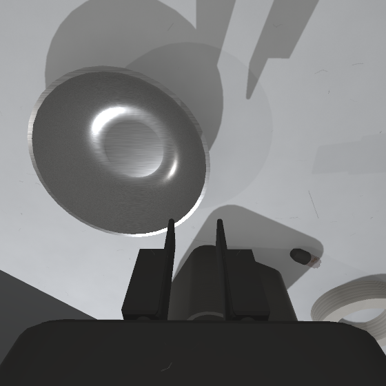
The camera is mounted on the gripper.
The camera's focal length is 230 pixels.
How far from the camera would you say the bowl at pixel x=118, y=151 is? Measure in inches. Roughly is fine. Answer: around 8 inches
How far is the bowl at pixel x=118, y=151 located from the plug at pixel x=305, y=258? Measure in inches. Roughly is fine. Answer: around 9 inches
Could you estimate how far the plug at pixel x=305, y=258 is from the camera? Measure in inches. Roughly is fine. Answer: around 10 inches
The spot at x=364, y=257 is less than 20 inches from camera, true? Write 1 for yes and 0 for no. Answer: 1
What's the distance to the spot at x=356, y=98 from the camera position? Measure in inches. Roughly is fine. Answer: around 7 inches
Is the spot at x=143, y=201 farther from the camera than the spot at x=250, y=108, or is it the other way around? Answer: the spot at x=143, y=201
